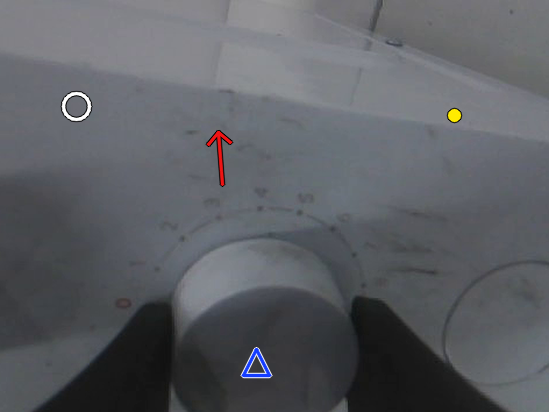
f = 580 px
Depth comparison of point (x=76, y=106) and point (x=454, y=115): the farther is point (x=454, y=115).
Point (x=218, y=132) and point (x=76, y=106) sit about 2.6 cm from each other.
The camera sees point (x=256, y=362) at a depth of 10.8 cm.
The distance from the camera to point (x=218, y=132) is 10.9 cm.
